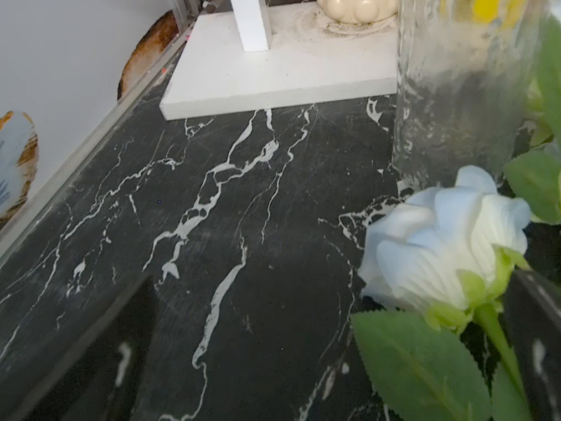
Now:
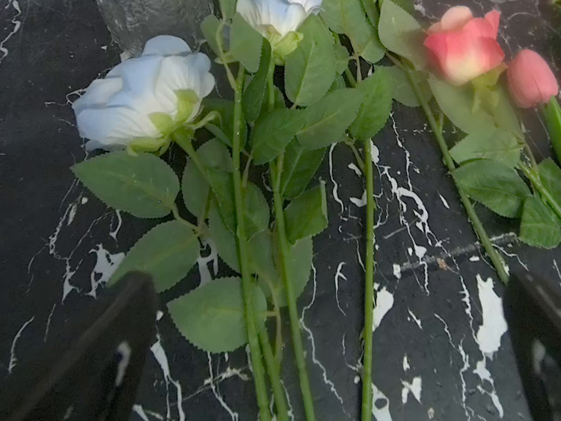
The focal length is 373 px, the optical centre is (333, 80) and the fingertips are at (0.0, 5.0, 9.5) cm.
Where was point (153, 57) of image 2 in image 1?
[467, 191]
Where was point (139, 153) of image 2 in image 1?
[441, 327]
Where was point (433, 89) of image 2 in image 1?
out of view
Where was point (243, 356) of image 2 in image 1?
out of view
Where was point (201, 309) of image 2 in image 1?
out of view
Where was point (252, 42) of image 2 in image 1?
out of view
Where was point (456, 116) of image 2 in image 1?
out of view
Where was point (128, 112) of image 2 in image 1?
[432, 259]
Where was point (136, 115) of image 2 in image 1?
[441, 267]
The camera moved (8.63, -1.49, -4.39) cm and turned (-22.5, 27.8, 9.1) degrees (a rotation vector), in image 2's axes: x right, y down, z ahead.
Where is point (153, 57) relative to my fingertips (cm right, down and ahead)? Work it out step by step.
In image 1: (467, 191)
Lens distortion: small
With the camera's turn undone = (467, 191) rotated by (22.5, -27.8, -9.1) degrees = (281, 31)
Shift in x = 281 - 153 = 128 px
Pixels from centre = 281 - 333 = -52 px
Depth = (focal length · move right - pixels from centre · move ahead) / shift = (373 · 8.63 - (-52) · (-4.39)) / 128 = (3218.99 - 228.28) / 128 = 2990.71 / 128 = 23.4 cm
Right of the camera = (x - centre x) · depth / focal length = (153 - 333) · 23.4 / 373 = -11.3 cm
Down from the camera = (y - centre y) · depth / focal length = (57 - 80) · 23.4 / 373 = -1.4 cm
From the fingertips = (right, down, depth) - fingertips = (-11.3, -1.4, 23.4) - (0.0, 5.0, 9.5) = (-11.3, -6.4, 13.9) cm
Would closing now pinch that exact spot? no
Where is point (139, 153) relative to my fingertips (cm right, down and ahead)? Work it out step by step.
In image 1: (441, 327)
Lens distortion: small
With the camera's turn undone = (441, 327) rotated by (22.5, -27.8, -9.1) degrees = (273, 144)
Shift in x = 273 - 139 = 134 px
Pixels from centre = 273 - 333 = -60 px
Depth = (focal length · move right - pixels from centre · move ahead) / shift = (373 · 8.63 - (-60) · (-4.39)) / 134 = (3218.99 - 263.4) / 134 = 2955.59 / 134 = 22.1 cm
Right of the camera ≈ -11.5 cm
Down from the camera ≈ 4.1 cm
From the fingertips = (right, down, depth) - fingertips = (-11.5, 4.1, 22.1) - (0.0, 5.0, 9.5) = (-11.5, -0.9, 12.6) cm
Would closing now pinch that exact spot? no
